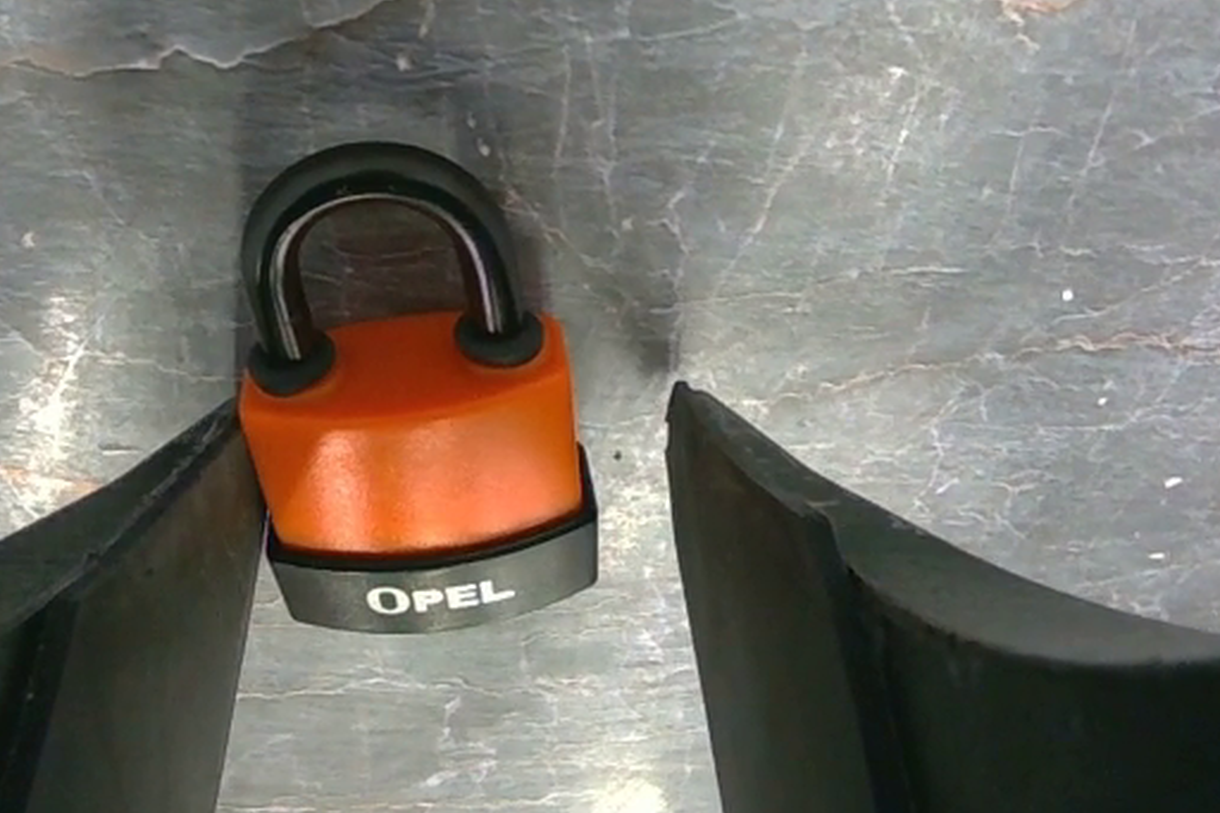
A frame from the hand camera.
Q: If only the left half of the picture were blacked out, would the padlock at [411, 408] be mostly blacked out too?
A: yes
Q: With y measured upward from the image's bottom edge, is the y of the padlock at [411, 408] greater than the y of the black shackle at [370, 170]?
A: no
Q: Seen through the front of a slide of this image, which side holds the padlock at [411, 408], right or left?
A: left
